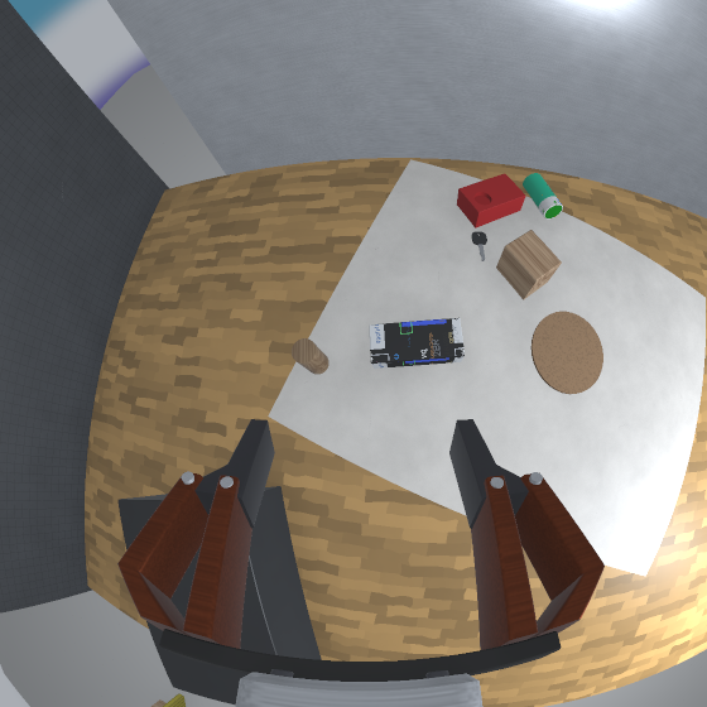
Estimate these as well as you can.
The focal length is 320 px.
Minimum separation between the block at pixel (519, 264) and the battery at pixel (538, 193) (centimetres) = 7
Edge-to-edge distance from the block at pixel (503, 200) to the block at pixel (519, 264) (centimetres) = 6
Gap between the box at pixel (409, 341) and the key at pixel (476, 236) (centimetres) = 10
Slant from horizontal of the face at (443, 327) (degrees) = 0
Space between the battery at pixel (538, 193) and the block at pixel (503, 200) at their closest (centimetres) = 2
